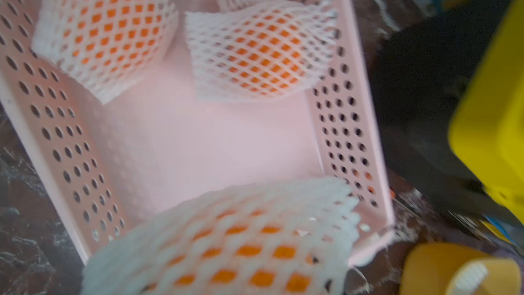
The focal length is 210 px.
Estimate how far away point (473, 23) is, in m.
0.17
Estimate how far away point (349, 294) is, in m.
0.32
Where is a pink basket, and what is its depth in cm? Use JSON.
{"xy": [127, 157], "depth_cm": 21.3}
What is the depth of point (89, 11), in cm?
13.4
